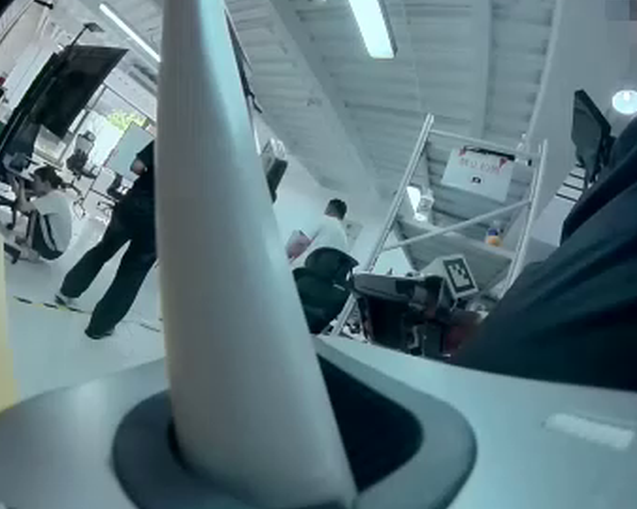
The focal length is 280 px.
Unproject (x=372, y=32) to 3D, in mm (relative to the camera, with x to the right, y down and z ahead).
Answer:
(365, -1310, 1392)

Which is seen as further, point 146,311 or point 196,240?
point 146,311

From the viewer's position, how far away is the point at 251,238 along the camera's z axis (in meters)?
0.079

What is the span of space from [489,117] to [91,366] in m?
3.390

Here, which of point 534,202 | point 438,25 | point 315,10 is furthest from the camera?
point 315,10

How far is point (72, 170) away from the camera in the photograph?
3.965m

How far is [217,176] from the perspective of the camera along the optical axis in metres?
0.077

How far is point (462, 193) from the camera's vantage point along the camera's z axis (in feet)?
4.194

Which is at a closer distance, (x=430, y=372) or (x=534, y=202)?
(x=430, y=372)

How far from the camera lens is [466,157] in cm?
126.4

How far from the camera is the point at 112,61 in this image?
46.77 inches

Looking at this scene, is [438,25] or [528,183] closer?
[528,183]

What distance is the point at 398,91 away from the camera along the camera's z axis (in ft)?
7.785

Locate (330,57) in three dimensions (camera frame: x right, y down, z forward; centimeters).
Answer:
(16.0, -183.5, 227.8)

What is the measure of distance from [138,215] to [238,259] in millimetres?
1781

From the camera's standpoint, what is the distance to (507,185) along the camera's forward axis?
1164 mm

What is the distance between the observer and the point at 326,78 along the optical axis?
255.7cm

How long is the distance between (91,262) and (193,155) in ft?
6.767

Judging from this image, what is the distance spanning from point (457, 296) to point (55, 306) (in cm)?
215.6

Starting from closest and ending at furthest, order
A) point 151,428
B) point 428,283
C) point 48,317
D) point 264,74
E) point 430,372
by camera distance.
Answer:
1. point 151,428
2. point 430,372
3. point 428,283
4. point 48,317
5. point 264,74

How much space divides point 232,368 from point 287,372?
0.014 metres

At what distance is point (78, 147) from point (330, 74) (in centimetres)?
485.1

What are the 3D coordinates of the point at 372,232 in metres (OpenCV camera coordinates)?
(0.916, -0.355, 4.845)
